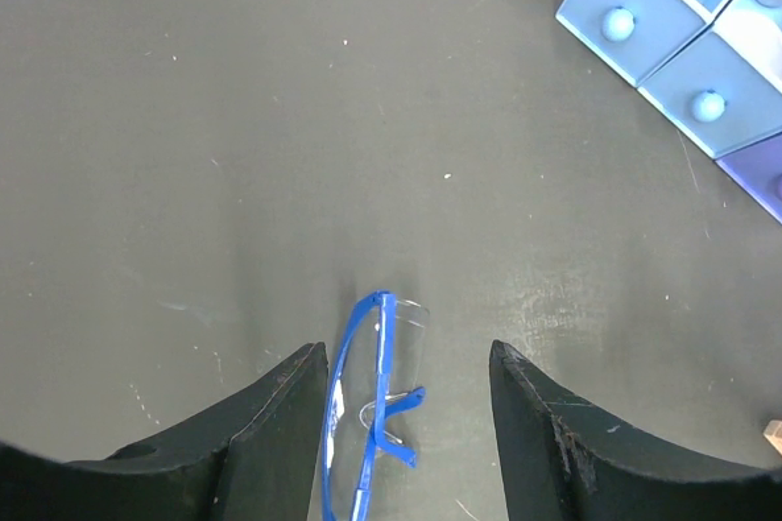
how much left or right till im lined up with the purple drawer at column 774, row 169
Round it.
right 9 inches
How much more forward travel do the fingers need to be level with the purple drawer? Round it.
7 inches
